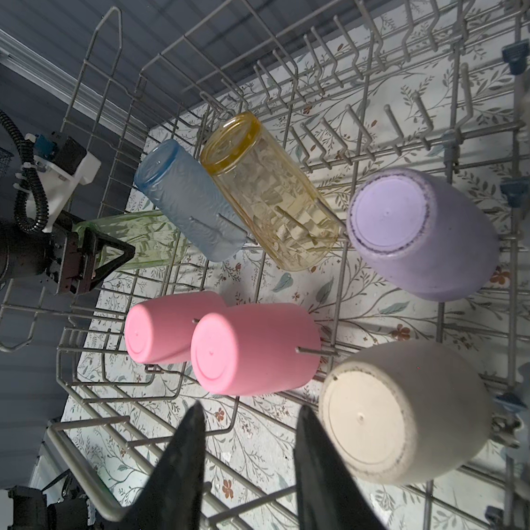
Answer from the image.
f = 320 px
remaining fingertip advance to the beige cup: 1.6 inches
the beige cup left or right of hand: right
